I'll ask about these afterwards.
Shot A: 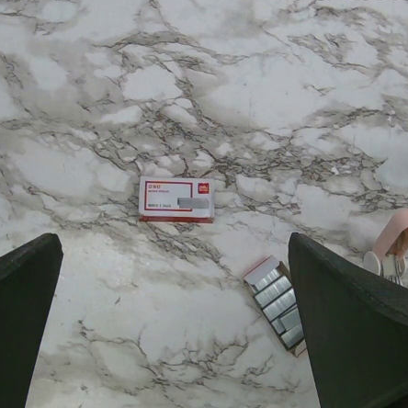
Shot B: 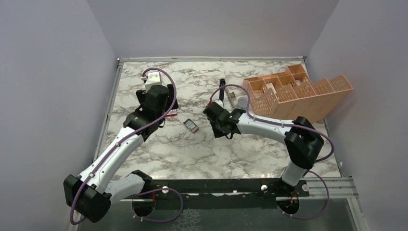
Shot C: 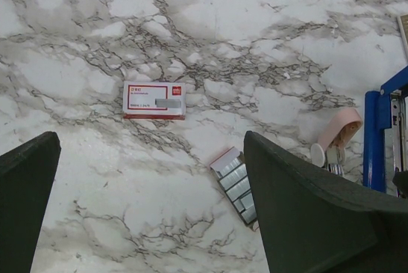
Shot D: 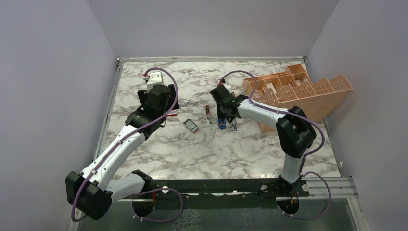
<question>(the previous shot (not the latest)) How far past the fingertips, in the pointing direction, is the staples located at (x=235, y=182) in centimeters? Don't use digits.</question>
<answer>seven centimetres</answer>
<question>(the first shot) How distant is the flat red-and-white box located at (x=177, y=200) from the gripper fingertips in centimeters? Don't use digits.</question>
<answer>twenty-one centimetres</answer>
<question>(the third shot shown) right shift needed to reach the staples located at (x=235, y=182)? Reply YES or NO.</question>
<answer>YES</answer>
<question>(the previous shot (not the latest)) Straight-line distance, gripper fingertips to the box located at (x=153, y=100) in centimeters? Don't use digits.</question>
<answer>twenty centimetres</answer>
